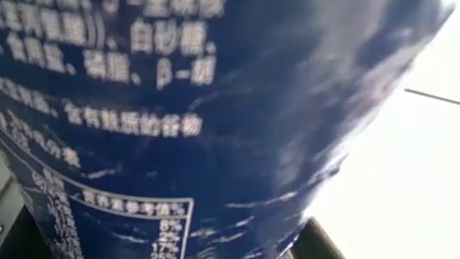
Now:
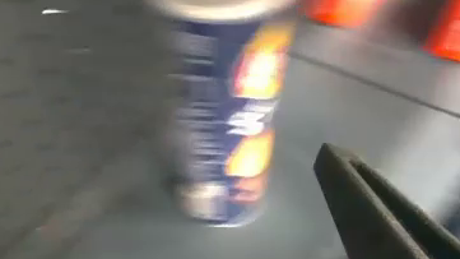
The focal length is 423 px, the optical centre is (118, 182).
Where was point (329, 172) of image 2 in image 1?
on the gripper
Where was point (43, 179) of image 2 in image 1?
out of view
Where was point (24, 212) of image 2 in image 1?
out of view
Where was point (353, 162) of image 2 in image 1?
on the gripper
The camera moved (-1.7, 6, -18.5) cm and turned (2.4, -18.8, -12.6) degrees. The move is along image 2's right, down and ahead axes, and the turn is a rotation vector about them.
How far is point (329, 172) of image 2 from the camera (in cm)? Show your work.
Match in image 1: it moves with the camera, so can't triangulate
Depth ~ 11.4 cm
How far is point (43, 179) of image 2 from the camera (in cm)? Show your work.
Match in image 1: out of view, so can't triangulate
Depth ~ 30.6 cm
